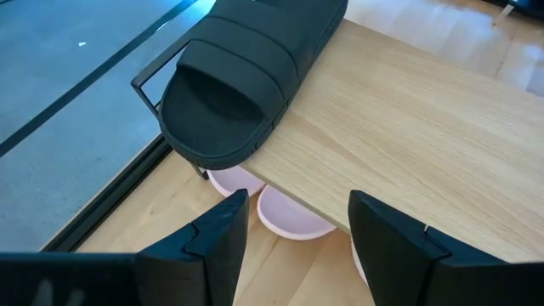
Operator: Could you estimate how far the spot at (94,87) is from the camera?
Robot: 1579 mm
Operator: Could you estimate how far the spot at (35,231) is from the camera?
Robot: 1201 mm
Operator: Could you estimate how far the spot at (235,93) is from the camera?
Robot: 224 mm
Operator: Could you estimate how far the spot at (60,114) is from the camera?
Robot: 1494 mm
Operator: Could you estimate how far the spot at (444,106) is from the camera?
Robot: 248 mm
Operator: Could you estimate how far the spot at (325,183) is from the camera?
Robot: 215 mm
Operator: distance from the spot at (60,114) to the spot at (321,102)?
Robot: 1748 mm
